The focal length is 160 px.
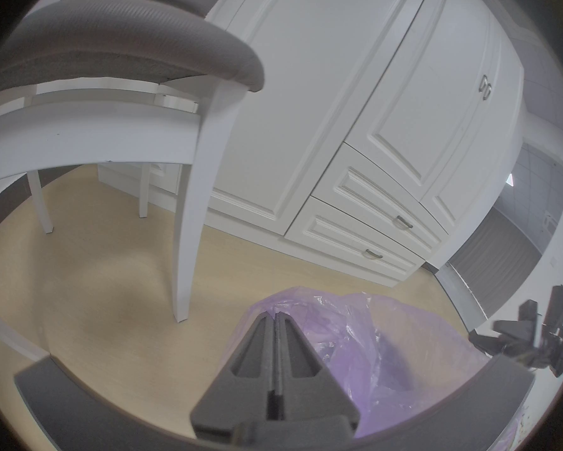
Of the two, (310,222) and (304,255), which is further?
(304,255)

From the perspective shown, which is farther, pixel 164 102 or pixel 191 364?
pixel 164 102

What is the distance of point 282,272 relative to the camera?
56.5 centimetres

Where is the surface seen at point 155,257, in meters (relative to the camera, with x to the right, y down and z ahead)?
(-0.343, 0.084, 0.368)

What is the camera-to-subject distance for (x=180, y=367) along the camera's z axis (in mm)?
215

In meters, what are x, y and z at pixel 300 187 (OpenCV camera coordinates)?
(0.057, -0.112, 0.483)

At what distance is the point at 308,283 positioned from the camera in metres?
0.582

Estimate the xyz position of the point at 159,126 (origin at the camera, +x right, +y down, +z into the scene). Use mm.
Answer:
(-77, -65, 80)

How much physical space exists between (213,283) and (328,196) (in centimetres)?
42.5

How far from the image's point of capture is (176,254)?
6.98 inches

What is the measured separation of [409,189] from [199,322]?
29.31 inches

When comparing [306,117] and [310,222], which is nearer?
[306,117]

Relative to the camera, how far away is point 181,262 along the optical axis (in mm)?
179

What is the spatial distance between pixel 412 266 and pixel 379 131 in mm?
725

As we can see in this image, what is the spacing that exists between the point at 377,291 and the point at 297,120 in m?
0.867

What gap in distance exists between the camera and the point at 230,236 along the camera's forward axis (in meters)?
0.581

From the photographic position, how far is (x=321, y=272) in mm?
665

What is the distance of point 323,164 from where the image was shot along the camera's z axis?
17.47 inches

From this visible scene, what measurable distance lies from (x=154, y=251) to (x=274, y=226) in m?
0.381

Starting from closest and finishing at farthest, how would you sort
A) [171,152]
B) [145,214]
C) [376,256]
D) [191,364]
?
1. [171,152]
2. [191,364]
3. [145,214]
4. [376,256]

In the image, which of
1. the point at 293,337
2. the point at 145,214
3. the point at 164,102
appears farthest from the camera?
the point at 145,214

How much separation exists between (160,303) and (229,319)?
0.550ft

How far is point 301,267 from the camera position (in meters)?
0.634
